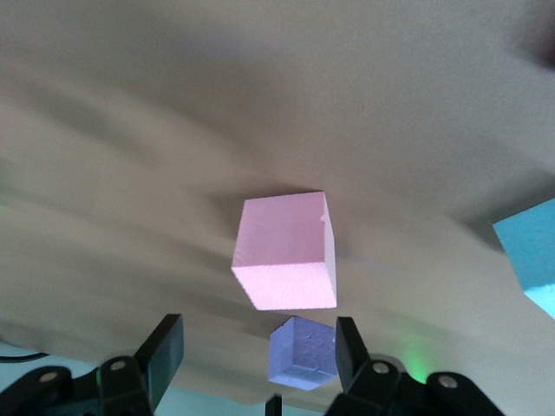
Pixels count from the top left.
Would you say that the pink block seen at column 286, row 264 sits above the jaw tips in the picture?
Yes.
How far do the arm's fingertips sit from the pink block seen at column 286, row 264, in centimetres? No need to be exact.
Something like 5 centimetres.
